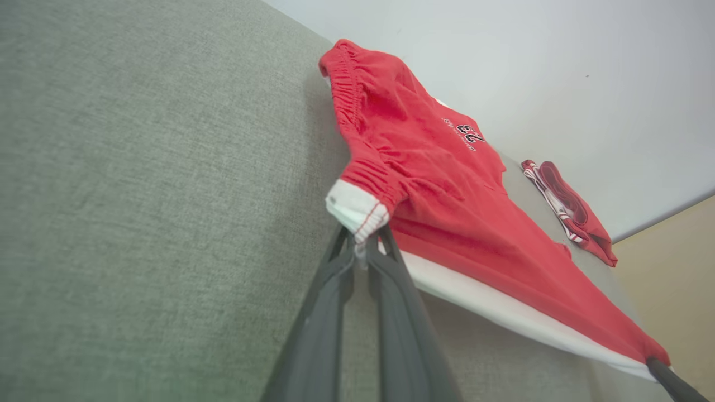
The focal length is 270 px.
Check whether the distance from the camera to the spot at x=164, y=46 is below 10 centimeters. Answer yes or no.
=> no
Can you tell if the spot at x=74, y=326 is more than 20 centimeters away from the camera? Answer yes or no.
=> no
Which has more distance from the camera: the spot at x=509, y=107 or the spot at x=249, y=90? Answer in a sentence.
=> The spot at x=509, y=107 is farther.
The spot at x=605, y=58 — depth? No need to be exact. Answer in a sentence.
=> I'd say 56 centimeters.
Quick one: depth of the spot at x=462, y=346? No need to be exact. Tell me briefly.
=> Roughly 18 centimeters.
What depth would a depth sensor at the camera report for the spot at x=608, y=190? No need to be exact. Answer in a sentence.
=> I'd say 90 centimeters.
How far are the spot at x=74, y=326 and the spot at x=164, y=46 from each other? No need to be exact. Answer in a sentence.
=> It's about 17 centimeters.
